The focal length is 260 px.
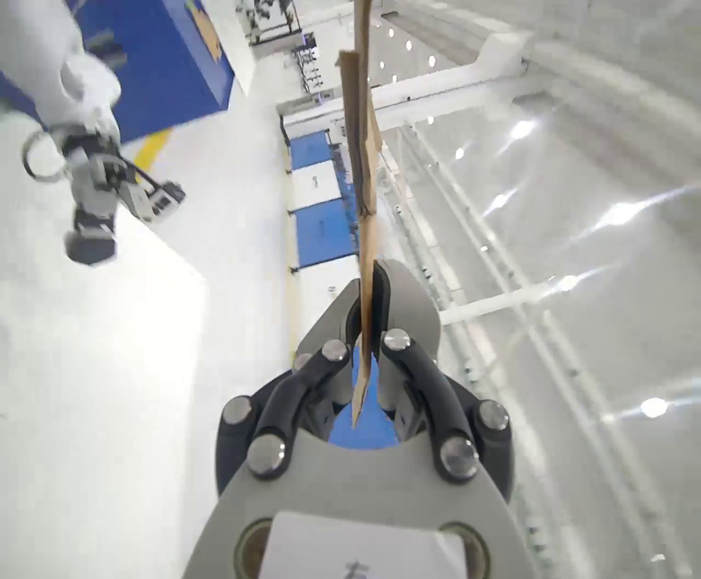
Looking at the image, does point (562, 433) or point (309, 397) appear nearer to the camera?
point (309, 397)

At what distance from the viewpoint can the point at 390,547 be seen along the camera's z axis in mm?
43

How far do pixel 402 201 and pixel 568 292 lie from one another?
11.348 ft

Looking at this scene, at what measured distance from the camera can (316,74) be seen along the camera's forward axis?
5.45 m

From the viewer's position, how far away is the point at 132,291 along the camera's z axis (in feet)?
1.88

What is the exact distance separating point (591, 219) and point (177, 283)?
4.13m

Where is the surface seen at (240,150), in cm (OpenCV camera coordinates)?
(-157.7, -170.3, 347.9)

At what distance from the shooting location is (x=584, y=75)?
266.8 centimetres

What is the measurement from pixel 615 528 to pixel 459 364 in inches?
110.98

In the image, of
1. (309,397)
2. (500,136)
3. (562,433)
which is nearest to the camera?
(309,397)

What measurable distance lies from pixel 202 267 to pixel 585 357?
14.853ft

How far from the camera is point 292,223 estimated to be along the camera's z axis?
4879 millimetres

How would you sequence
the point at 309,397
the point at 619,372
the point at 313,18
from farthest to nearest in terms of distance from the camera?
the point at 313,18 → the point at 619,372 → the point at 309,397

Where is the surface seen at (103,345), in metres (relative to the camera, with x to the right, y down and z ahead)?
(-0.494, 0.135, 0.474)

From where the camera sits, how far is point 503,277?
4186 mm

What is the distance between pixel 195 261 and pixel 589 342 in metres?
4.49

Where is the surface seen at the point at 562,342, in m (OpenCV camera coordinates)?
(2.818, 0.910, 3.528)

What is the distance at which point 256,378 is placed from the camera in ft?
7.96

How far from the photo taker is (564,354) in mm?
3491

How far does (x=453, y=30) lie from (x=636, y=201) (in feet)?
12.58

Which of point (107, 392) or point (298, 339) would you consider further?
point (298, 339)

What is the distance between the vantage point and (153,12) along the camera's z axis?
71.9cm

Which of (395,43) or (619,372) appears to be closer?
(619,372)
